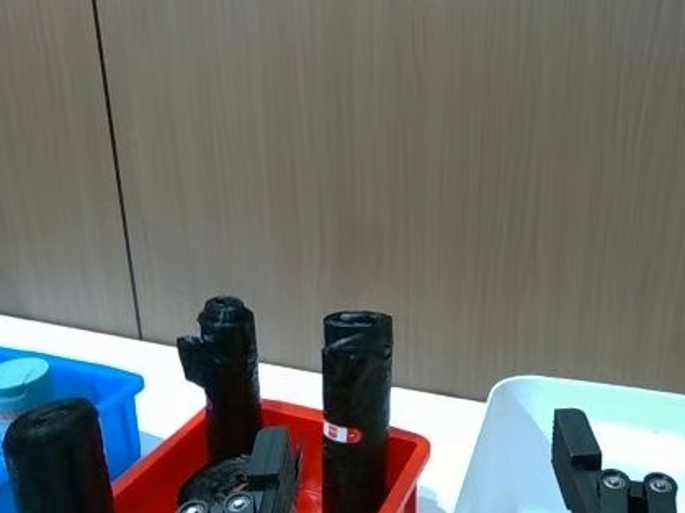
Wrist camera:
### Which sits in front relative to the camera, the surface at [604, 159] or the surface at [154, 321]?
The surface at [604, 159].

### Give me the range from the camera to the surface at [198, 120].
Around 654mm.

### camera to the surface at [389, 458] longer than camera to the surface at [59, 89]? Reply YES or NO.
NO.

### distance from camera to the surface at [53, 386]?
Around 552mm.

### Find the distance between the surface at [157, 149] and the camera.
Around 685mm.

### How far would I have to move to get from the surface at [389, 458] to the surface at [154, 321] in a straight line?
Around 395mm.

